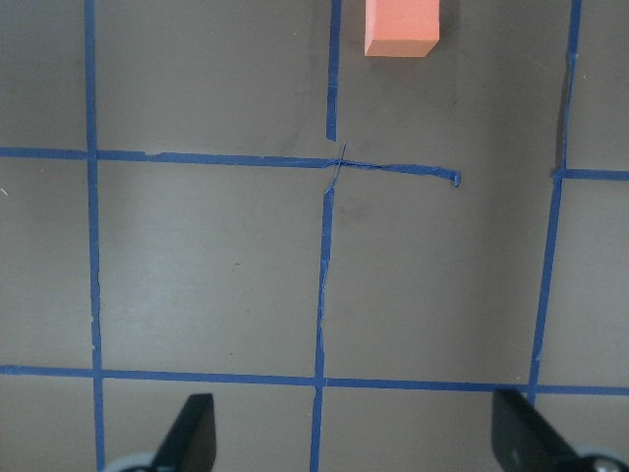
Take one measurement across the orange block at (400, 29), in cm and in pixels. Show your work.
Actual size ≈ 6.7 cm
Edges: (365, 29), (439, 29)
Size in pixels = 439 - 365 = 74 px
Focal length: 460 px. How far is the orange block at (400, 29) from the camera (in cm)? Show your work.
Distance = focal length · actual size / size in pixels = 460 · 6.7 / 74 = 41.6 cm
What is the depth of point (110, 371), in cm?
50.3
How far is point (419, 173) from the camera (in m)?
0.47
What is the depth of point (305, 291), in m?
0.49
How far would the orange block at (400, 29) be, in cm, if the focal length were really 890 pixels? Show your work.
Distance = focal length · actual size / size in pixels = 890 · 6.7 / 74 = 80.6 cm
